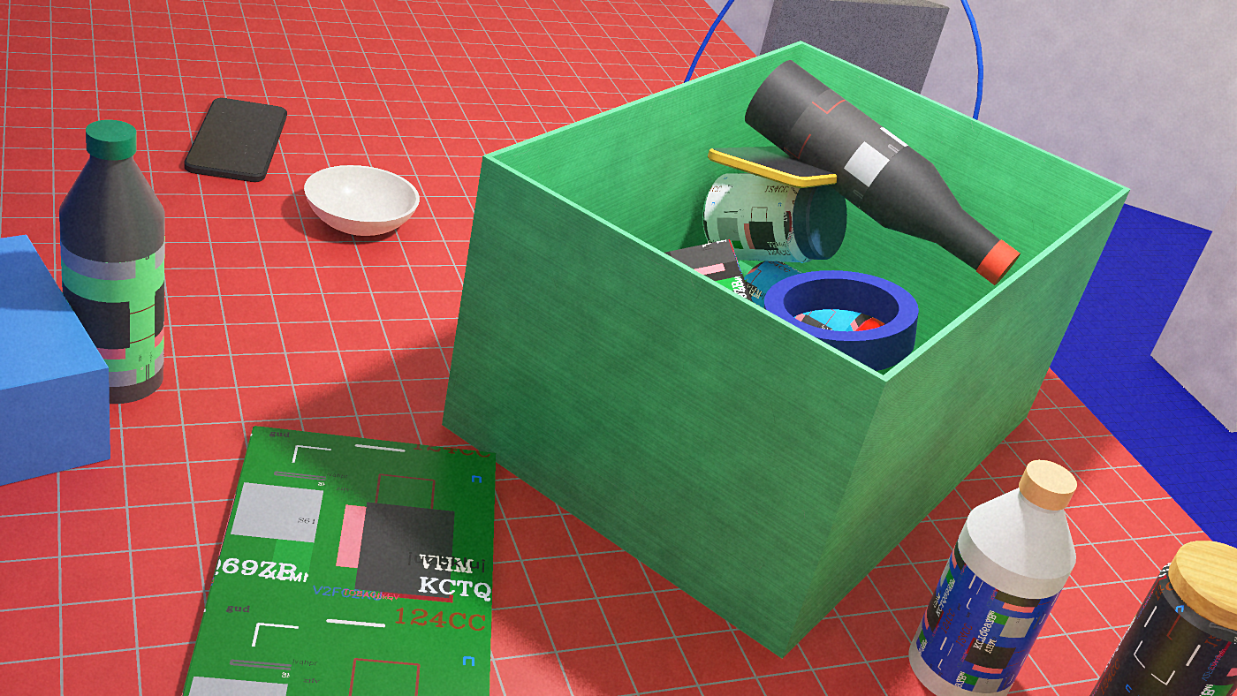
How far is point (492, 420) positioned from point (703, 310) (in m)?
0.218

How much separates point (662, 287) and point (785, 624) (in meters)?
0.225

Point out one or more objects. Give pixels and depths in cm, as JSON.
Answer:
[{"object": "phone", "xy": [236, 140], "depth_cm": 125.6}, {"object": "bowl", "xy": [360, 199], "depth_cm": 121.6}]

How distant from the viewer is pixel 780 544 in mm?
824

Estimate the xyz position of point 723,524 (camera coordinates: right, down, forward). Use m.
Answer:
(0.066, 0.110, 0.847)

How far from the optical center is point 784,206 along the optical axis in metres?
1.058

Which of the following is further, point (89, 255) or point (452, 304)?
point (452, 304)

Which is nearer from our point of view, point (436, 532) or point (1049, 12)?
point (436, 532)

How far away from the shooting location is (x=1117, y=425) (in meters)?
2.863

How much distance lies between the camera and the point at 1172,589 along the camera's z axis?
78.3 cm

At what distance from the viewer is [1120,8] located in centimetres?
358.8

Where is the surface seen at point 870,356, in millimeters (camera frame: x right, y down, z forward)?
(160, 5, 859)

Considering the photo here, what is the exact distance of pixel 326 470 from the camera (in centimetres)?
90.6

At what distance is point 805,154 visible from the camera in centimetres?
103.8

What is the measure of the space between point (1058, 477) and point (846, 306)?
0.206 meters

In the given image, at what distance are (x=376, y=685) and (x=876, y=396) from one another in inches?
12.76

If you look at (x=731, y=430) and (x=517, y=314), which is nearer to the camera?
(x=731, y=430)

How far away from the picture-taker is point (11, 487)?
2.790 ft
